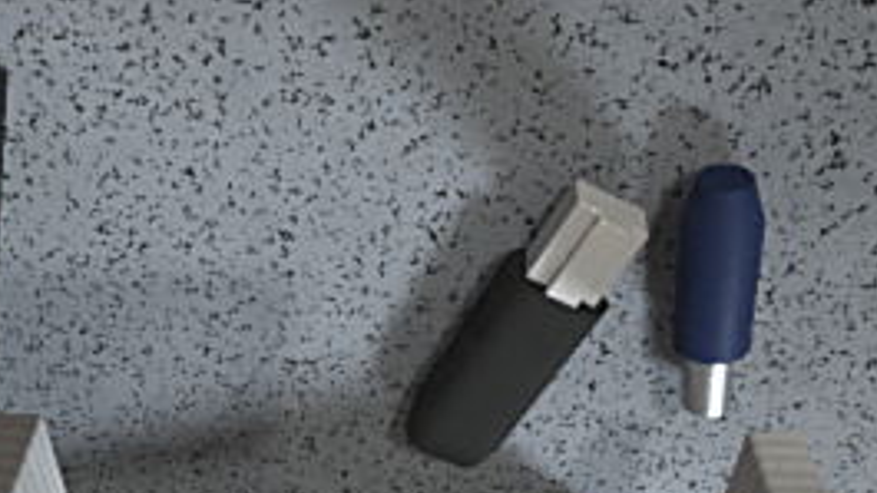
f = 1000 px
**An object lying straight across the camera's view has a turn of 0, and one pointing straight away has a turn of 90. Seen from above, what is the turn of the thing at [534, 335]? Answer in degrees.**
roughly 64 degrees

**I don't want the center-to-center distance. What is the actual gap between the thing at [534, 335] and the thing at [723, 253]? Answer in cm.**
roughly 0.5 cm

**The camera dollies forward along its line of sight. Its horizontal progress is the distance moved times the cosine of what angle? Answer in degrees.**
roughly 56 degrees

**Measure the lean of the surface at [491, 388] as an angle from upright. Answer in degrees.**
roughly 89 degrees

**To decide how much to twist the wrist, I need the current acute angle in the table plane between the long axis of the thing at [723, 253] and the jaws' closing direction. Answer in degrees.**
roughly 82 degrees

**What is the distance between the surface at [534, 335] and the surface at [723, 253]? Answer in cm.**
roughly 3.0 cm

